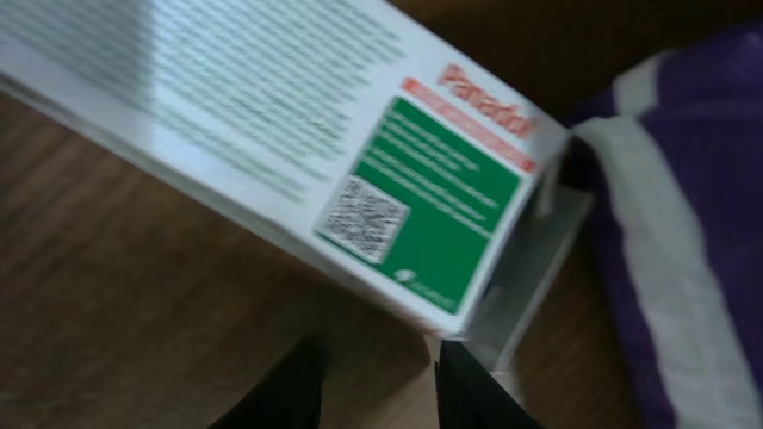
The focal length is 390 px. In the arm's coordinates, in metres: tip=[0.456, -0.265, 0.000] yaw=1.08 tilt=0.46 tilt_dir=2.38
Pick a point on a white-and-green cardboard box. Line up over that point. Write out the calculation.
White-and-green cardboard box: at (295, 106)
Spot straight below the gripper: (374, 347)
Error right in the picture ~ -0.019 m
Error up in the picture ~ 0.056 m
Picture right, in the arm's axes = (cos(yaw), sin(yaw)) = (cos(1.08), sin(1.08)) = (0.471, 0.882)
Picture up, in the arm's axes = (-sin(yaw), cos(yaw)) = (-0.882, 0.471)
Move = error right * picture right + error up * picture up = -0.019 * (0.471, 0.882) + 0.056 * (-0.882, 0.471) = (-0.058, 0.010) m
New position = tip + move = (0.456, -0.265) + (-0.058, 0.010) = (0.398, -0.255) m
Length of the move = sqrt((-0.058)**2 + 0.010**2) = 0.059 m
Lined up already (within 0.02 m)? 0.059 >= 0.02, so no
